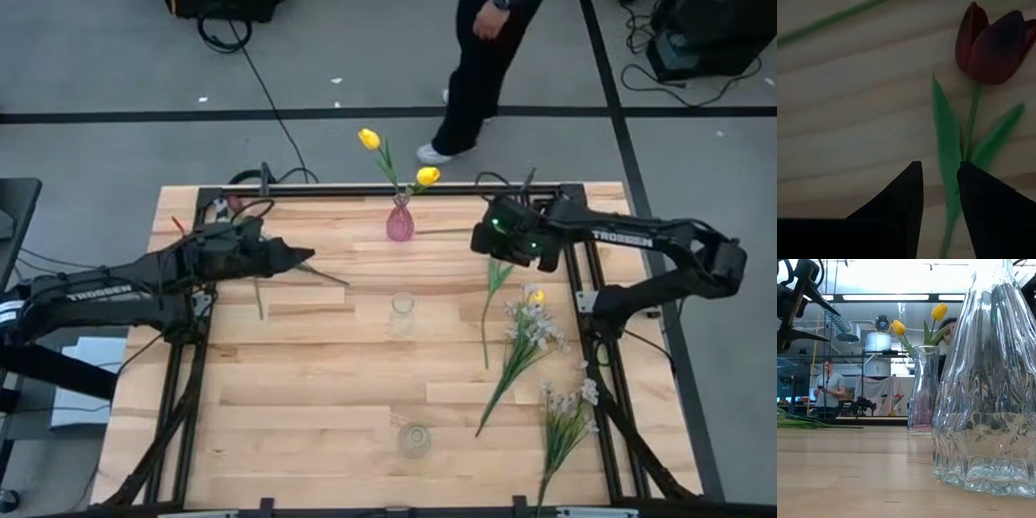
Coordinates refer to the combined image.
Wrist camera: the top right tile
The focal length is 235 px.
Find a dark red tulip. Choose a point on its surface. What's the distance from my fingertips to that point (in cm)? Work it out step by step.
Where the fingertips would meet: pixel (943, 170), depth ≈ 10.9 cm
Dark red tulip: pixel (994, 44), depth ≈ 13.6 cm
Ahead = object depth - fingertip depth = 13.6 - 10.9 = 2.7 cm
Right of the fingertips ≈ 3.3 cm
Down from the fingertips ≈ -6.9 cm
Straight-line distance = √(ahead² + right² + down²) = √(2.7² + 3.3² + (-6.9)²) = 8.1 cm
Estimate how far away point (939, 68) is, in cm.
17.3
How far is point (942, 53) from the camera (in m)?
0.170
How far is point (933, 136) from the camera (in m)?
0.182
